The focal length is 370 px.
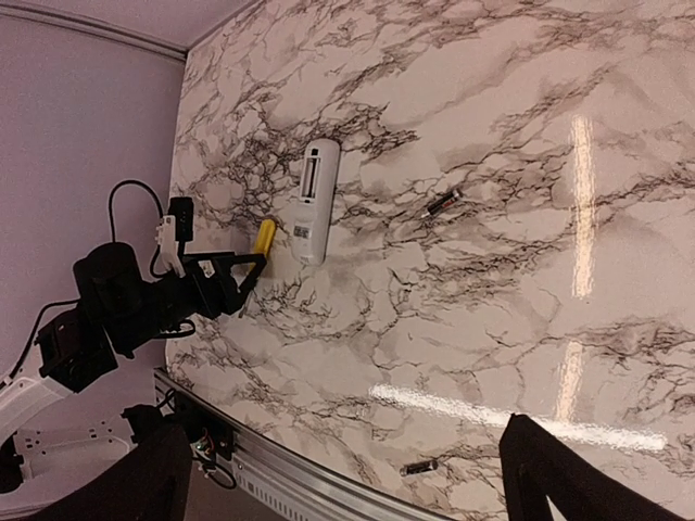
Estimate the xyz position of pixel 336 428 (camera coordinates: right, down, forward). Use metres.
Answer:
(-0.003, 0.199, 0.407)

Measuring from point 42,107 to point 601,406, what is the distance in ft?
3.073

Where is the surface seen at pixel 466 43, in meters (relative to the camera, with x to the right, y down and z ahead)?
(0.124, -0.208, 0.311)

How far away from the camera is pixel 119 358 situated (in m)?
0.684

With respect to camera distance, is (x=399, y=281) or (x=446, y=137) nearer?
(x=446, y=137)

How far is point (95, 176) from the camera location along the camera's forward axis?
2.079 ft

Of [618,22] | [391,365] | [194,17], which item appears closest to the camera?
[618,22]

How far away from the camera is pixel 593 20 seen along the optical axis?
229 mm

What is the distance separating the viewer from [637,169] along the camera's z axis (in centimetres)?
22.0

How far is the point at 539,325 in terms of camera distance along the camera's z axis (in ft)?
0.895

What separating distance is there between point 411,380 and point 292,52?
1.464ft

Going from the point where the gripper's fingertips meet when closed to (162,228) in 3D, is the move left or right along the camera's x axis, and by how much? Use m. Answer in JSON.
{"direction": "left", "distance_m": 0.210}

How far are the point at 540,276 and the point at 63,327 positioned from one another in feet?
1.551

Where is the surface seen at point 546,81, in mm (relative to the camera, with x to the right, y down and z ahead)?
(179, -151, 264)

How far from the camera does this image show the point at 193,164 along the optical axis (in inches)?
24.86

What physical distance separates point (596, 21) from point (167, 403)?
87.8 centimetres

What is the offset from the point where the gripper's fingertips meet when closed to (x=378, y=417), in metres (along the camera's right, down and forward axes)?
(0.040, 0.118, 0.277)

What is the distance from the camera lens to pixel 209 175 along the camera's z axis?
23.42 inches

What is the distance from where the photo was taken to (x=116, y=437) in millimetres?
449

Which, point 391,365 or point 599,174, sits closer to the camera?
point 599,174

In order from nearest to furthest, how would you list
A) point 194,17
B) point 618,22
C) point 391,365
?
1. point 618,22
2. point 391,365
3. point 194,17

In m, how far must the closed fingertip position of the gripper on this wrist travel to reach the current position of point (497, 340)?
0.242

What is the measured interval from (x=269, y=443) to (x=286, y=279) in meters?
0.241

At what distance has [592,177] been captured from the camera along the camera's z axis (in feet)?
0.802

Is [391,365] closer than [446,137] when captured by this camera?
No

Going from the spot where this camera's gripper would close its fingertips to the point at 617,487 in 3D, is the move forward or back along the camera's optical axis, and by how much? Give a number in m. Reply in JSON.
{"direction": "back", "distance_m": 0.042}

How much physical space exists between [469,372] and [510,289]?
0.274 feet
